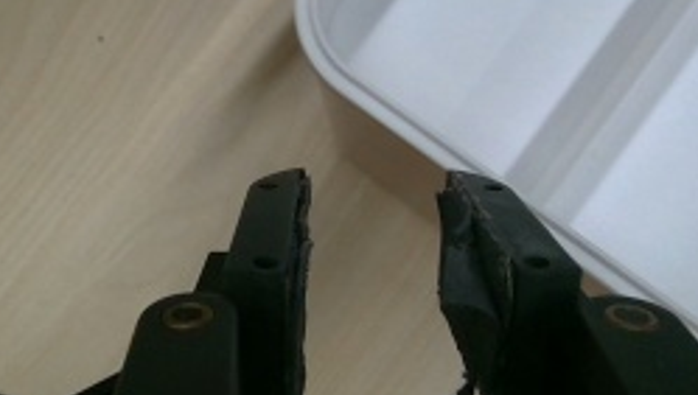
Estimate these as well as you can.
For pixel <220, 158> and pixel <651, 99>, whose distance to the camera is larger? Seen from the camera, of pixel <220, 158> and pixel <651, 99> the further one is pixel <220, 158>.
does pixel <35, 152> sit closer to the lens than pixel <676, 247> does Nope.
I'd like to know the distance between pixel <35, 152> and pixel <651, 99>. Between pixel <35, 152> and pixel <651, 99>, the distance is 249 millimeters.
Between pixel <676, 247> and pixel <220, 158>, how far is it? In the real scene, pixel <220, 158> and pixel <676, 247> are separated by 183 millimeters, point to point.
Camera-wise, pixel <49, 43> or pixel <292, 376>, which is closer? Of pixel <49, 43> and pixel <292, 376>, the one in front from the camera's view is pixel <292, 376>.
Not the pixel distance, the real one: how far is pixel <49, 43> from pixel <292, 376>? The segment joining pixel <49, 43> and pixel <292, 376> has a length of 258 millimeters.
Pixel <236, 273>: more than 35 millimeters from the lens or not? Yep.
